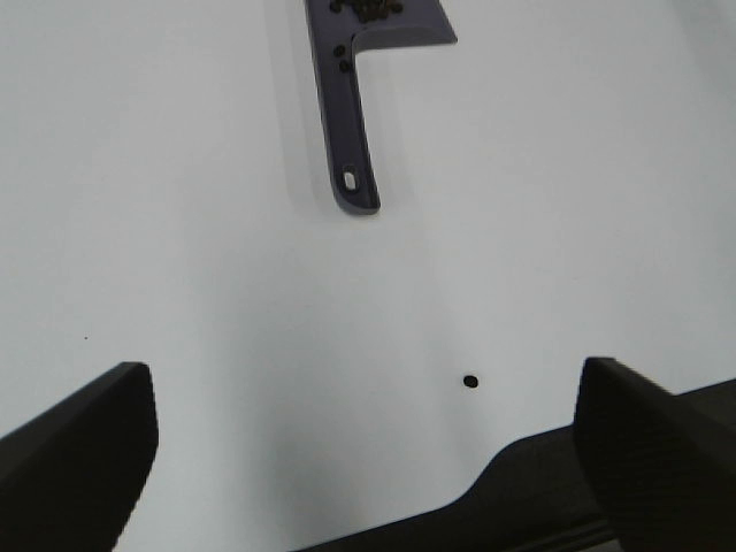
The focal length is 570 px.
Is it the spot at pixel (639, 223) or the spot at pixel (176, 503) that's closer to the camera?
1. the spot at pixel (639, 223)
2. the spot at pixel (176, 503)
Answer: 2
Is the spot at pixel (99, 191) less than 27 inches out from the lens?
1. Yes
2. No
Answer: 1
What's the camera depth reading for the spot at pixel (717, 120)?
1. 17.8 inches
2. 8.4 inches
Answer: 1
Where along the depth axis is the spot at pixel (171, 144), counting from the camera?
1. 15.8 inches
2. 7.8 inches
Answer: 1
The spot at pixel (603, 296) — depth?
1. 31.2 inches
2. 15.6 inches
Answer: 2
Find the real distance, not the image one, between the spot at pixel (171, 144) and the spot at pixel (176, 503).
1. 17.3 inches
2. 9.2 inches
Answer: 2
